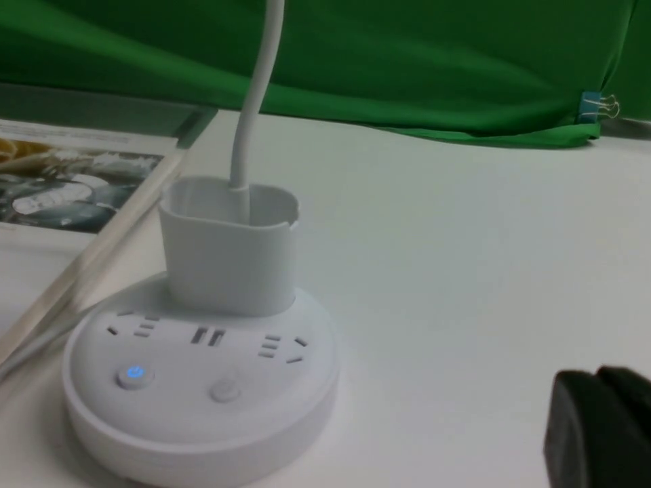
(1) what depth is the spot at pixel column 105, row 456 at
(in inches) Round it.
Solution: Roughly 11 in
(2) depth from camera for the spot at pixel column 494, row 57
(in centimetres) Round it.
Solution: Roughly 59 cm
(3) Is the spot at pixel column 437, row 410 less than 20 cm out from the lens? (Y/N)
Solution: N
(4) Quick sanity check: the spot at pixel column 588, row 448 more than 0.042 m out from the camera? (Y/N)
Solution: Y
